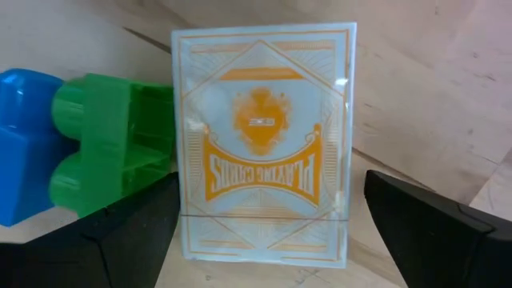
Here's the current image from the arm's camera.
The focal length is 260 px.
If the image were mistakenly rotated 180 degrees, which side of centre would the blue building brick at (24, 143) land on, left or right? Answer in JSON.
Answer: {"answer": "right"}
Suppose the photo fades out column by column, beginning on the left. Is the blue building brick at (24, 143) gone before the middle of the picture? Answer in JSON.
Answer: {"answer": "yes"}
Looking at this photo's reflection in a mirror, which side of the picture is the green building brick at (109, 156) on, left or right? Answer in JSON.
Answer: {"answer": "right"}
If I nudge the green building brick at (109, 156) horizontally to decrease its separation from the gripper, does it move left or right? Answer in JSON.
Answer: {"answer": "right"}
